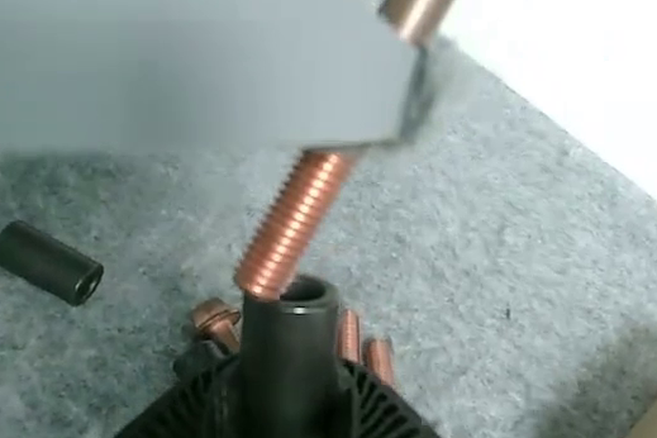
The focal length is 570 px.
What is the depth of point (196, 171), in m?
0.264
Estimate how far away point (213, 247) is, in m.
0.239
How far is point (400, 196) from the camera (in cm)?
30.6
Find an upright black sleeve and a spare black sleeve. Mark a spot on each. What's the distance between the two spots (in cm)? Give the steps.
Upright black sleeve: at (289, 365), depth ≈ 11.2 cm
Spare black sleeve: at (48, 265), depth ≈ 19.5 cm
Gap across the image ≈ 8.8 cm
Depth gap = 19.5 - 11.2 = 8.3 cm
Total distance = √(gap across the image² + depth gap²) = √(8.8² + 8.3²) = 12.1 cm
